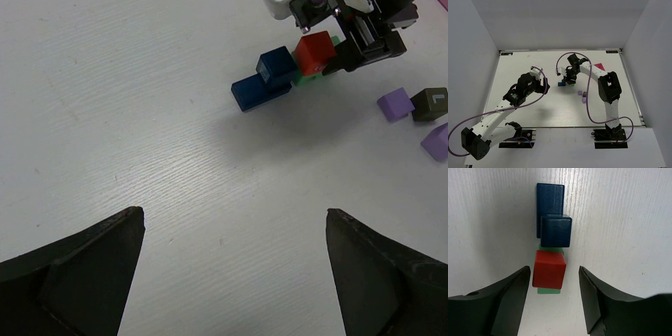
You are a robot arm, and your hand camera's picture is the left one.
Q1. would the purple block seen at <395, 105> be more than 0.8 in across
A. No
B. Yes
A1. B

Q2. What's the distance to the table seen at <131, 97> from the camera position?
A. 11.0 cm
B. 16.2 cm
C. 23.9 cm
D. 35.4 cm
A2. D

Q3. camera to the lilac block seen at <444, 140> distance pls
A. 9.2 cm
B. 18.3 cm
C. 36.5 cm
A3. C

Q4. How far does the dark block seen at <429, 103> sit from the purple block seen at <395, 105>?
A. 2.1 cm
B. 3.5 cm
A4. B

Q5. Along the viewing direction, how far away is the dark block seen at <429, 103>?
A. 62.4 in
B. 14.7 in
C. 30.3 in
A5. B

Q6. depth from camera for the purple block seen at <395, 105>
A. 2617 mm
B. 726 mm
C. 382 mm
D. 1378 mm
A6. C

